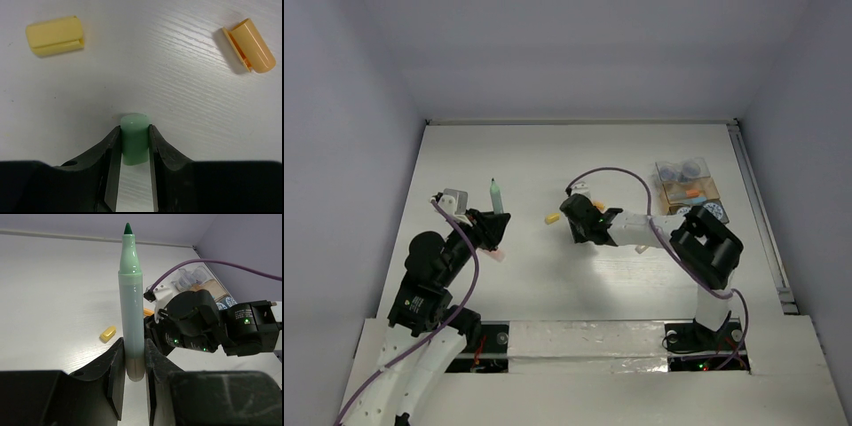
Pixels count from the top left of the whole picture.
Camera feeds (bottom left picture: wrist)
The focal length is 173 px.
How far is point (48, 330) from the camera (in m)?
0.393
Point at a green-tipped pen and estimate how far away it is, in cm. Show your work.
Pixel: (131, 293)
Opposite edges: (120, 302), (142, 302)
Span in the image = 142 − 120 = 22 px
Physical span ≈ 1.3 cm
Depth = focal length × physical span ÷ span in the image = 173 × 1.3 ÷ 22 = 10.2 cm
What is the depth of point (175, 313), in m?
0.271
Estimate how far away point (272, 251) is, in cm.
68.0
